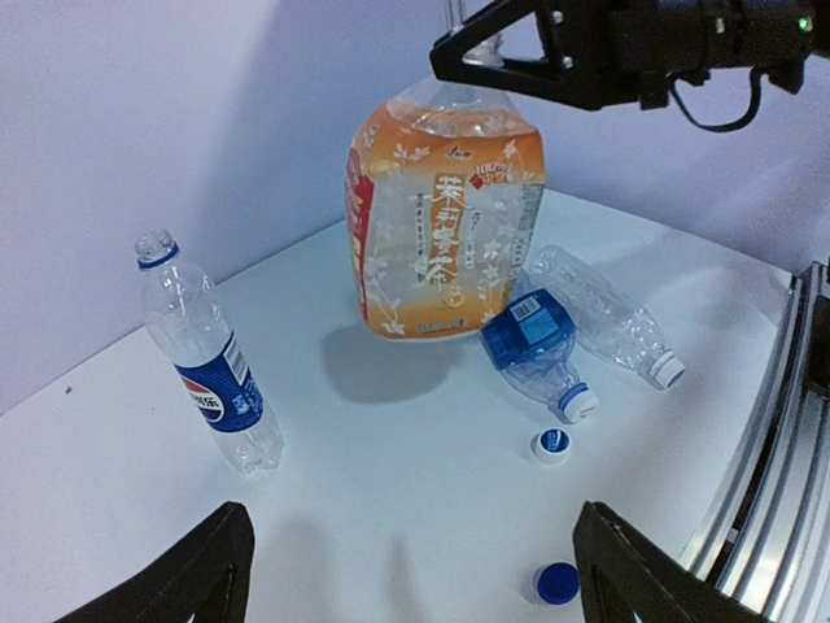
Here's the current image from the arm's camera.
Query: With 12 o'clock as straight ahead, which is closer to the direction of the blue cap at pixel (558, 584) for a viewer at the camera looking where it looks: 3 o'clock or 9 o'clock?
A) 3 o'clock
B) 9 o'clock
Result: A
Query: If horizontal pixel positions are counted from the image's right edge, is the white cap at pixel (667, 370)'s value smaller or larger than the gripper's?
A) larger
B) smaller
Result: B
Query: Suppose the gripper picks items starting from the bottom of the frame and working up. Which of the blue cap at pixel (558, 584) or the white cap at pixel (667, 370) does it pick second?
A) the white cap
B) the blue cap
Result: A
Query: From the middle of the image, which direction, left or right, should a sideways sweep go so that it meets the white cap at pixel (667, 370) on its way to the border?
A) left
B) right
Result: B
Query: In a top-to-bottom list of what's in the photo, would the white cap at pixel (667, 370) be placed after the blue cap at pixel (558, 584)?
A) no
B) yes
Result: A
